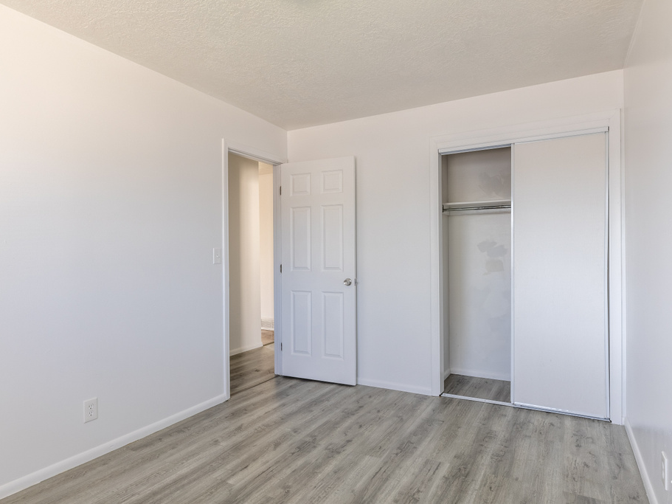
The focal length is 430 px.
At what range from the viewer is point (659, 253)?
1.89m

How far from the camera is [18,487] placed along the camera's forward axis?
2158mm

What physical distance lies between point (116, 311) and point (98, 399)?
53 cm

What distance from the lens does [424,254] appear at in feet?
12.3

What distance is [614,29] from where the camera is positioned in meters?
2.50

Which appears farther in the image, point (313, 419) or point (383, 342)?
point (383, 342)

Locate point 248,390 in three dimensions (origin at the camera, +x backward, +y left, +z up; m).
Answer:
(-3.81, 0.78, -1.23)

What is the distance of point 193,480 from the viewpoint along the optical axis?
2295mm

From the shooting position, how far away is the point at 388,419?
317cm

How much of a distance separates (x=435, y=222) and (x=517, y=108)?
3.54ft

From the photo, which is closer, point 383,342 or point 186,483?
point 186,483

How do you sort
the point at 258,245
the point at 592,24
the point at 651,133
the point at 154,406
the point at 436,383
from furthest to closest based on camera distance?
the point at 258,245
the point at 436,383
the point at 154,406
the point at 592,24
the point at 651,133

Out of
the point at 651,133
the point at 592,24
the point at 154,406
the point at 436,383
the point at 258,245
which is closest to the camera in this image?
the point at 651,133

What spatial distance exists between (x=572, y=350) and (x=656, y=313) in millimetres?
1333

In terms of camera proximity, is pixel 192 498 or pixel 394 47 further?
pixel 394 47

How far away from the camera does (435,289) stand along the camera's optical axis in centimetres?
369

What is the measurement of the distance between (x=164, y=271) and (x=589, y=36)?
307 cm

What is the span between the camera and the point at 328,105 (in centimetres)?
370

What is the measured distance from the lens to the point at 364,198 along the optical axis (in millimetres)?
4015

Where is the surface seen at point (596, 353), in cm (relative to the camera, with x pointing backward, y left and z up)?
(-311, -185, -73)

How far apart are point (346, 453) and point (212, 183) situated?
2.20 m

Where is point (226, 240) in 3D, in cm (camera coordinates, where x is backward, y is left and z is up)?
(-352, 90, 9)

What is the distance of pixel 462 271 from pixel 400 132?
1497 millimetres
